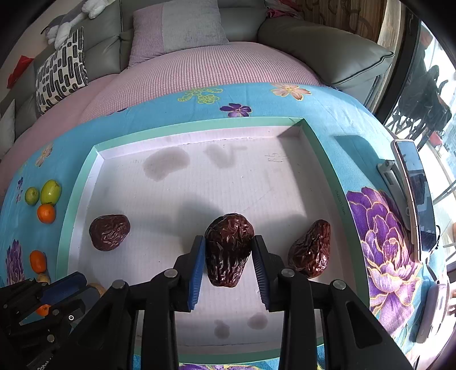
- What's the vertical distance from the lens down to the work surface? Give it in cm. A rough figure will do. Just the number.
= 15
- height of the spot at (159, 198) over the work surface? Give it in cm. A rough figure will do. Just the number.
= 0
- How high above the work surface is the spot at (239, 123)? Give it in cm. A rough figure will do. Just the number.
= 2
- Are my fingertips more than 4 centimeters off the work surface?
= No
